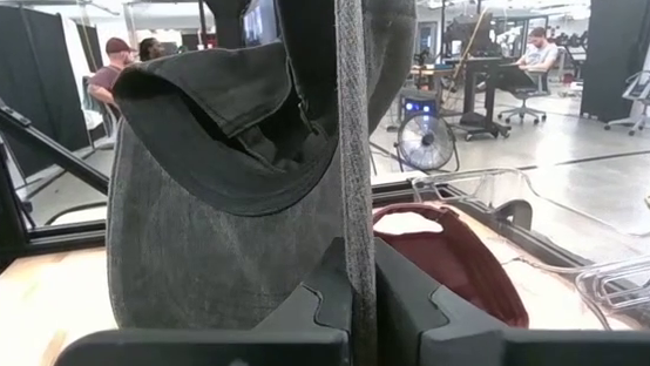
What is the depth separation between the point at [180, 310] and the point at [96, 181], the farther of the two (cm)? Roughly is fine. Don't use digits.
Forty centimetres.
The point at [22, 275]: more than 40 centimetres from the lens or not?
Yes.
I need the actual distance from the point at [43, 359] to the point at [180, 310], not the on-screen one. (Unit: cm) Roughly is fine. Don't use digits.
Thirty-two centimetres.
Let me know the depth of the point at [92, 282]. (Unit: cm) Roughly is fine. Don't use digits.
Fifty centimetres.
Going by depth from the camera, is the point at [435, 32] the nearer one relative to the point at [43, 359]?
No.
